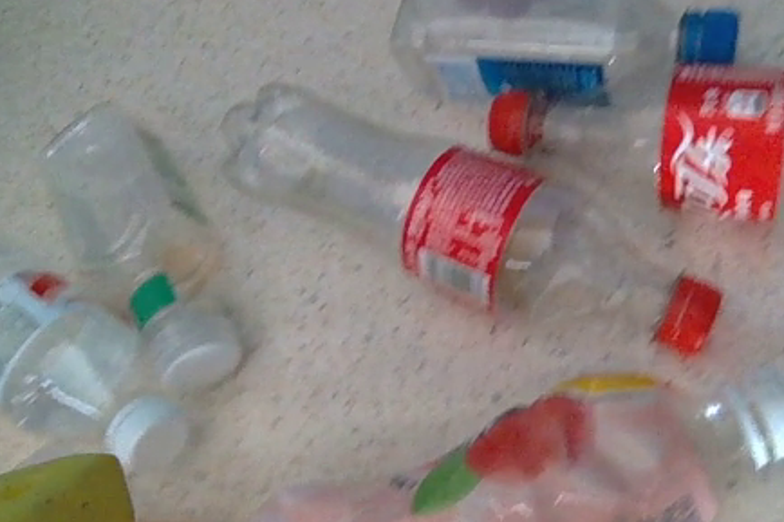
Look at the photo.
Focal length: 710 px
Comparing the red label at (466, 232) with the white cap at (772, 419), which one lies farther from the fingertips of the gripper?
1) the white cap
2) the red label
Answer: 2)
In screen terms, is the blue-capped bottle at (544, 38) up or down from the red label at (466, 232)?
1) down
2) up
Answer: 2)
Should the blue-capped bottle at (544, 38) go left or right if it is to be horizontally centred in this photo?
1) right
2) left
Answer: 2)
